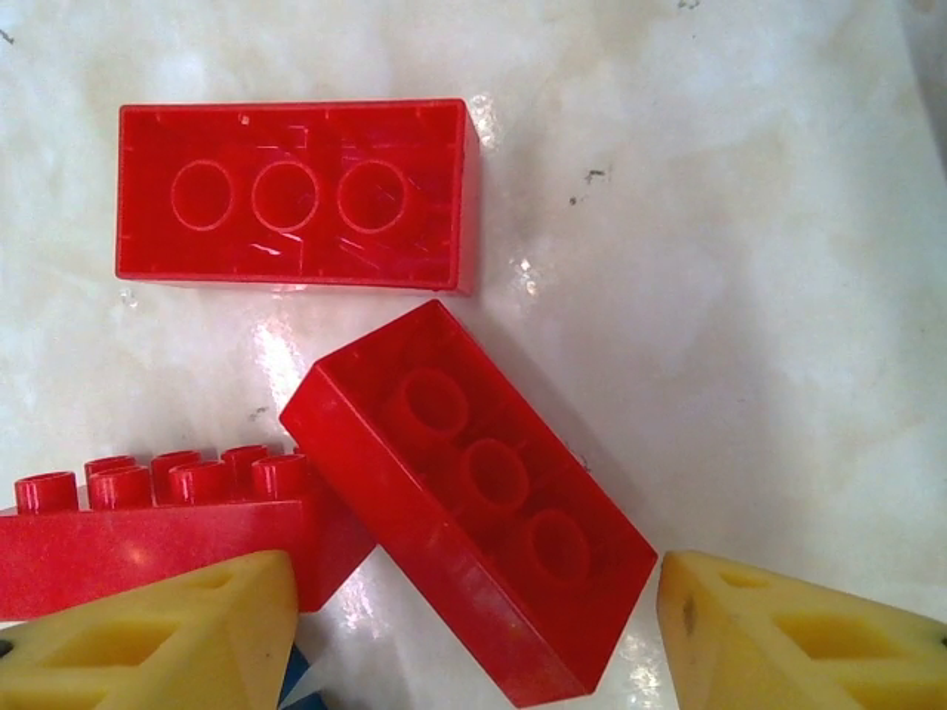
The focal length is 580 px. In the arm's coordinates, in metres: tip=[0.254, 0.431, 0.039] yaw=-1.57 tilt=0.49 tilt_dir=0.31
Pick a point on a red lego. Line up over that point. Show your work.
Red lego: pixel (412, 425)
Spot straight below the gripper: (477, 581)
Offset right in the image ≈ -0.011 m
Offset up in the image ≈ 0.025 m
Image right, in the arm's axes = (cos(yaw), sin(yaw)) = (cos(-1.57), sin(-1.57)) = (0.001, -1.000)
Image up, in the arm's axes = (-sin(yaw), cos(yaw)) = (1.000, 0.001)
Move = offset right × image right + offset up × image up = -0.011 × (0.001, -1.000) + 0.025 × (1.000, 0.001) = (0.025, 0.011) m
Target = tip + move = (0.254, 0.431) + (0.025, 0.011) = (0.279, 0.442) m
Length of the move = √(0.025² + 0.011²) = 0.027 m
Lined up already (within 0.02 m)? 0.027 ≥ 0.02, so no
